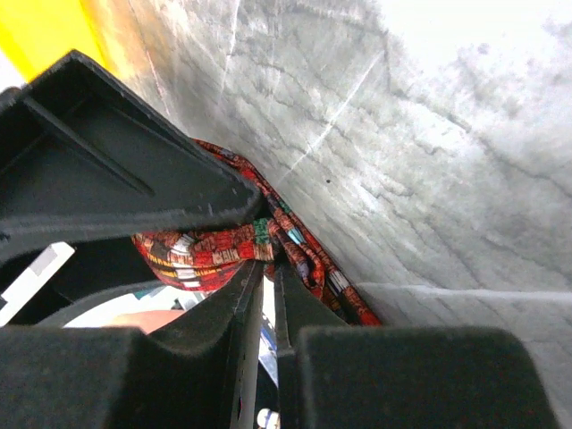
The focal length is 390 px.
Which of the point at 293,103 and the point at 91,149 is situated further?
the point at 91,149

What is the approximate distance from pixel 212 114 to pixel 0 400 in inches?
5.13

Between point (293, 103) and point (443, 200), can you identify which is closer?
point (443, 200)

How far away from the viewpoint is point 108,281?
0.588ft

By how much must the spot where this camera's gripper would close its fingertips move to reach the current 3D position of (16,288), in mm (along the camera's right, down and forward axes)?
(-113, 15, 21)

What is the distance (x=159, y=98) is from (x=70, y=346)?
207 mm

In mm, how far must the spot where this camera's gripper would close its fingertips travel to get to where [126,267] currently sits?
76

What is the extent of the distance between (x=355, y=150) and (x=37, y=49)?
0.289 meters

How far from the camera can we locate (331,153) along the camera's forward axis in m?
0.086

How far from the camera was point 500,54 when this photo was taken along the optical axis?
42mm

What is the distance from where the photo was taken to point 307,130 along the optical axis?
3.55 inches

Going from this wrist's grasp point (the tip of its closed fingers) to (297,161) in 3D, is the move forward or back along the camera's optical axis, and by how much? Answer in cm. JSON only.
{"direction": "back", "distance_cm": 4.5}

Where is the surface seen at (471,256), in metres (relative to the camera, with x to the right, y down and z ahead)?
(0.031, 0.007, 0.065)

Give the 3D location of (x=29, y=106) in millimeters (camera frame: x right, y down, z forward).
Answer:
(-83, -35, 123)

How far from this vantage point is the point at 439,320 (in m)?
0.086

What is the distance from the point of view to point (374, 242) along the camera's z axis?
0.301ft

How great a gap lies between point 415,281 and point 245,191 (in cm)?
6.8

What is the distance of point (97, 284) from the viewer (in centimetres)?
17.8

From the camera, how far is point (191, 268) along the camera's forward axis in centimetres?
14.6

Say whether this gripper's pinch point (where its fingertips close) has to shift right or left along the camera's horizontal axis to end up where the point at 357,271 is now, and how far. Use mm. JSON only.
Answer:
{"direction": "right", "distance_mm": 26}

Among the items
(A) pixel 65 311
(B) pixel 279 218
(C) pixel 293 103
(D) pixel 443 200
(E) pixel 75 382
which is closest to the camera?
(E) pixel 75 382

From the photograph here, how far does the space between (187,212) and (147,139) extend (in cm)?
3.3

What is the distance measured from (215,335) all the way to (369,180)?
42 mm

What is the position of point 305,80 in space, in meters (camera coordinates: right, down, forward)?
(0.004, -0.027, 0.079)

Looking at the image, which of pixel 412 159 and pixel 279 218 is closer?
pixel 412 159

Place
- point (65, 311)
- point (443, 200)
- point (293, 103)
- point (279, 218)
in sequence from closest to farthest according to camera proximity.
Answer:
point (443, 200) → point (293, 103) → point (279, 218) → point (65, 311)

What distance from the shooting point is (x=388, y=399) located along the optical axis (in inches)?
1.17
